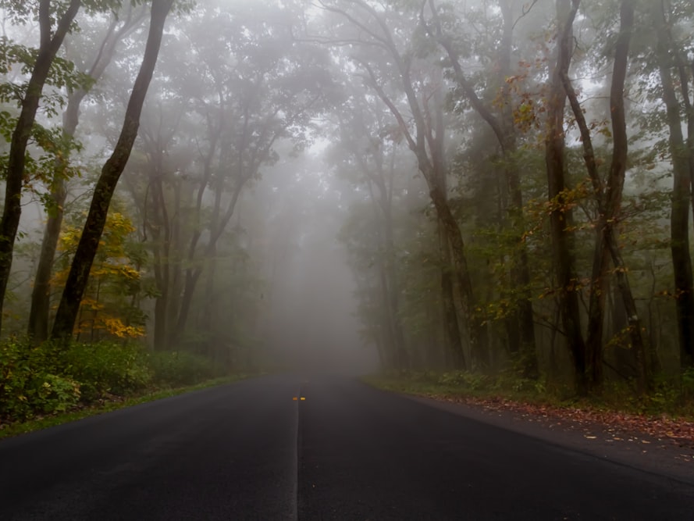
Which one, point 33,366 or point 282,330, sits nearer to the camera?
point 33,366

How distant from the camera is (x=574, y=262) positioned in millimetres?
13654

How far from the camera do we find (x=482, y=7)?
19512 mm

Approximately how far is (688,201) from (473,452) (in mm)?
9094

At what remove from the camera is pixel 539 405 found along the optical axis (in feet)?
37.1

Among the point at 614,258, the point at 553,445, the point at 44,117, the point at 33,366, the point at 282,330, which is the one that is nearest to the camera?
the point at 553,445

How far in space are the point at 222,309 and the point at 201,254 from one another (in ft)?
18.1

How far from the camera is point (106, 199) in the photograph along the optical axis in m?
10.5

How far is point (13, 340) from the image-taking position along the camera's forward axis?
9073 millimetres

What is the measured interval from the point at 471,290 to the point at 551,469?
487 inches

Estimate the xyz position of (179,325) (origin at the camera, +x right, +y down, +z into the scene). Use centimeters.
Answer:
(-836, 324, 2366)

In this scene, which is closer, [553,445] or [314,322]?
[553,445]

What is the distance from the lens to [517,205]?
550 inches

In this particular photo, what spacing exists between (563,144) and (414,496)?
409 inches

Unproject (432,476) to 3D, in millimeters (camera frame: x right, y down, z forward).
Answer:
(754, 1918, 4278)

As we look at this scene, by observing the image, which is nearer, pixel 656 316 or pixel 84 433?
pixel 84 433

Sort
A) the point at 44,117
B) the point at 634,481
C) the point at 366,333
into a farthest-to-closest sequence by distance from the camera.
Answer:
the point at 366,333 > the point at 44,117 > the point at 634,481

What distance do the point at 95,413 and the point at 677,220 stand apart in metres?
13.0

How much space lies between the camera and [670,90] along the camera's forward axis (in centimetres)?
1150

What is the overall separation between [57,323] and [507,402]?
1087 cm

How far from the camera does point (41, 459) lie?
15.4 feet

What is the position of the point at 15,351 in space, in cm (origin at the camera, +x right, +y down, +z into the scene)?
(-562, 155, 793)

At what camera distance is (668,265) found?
19.8 metres
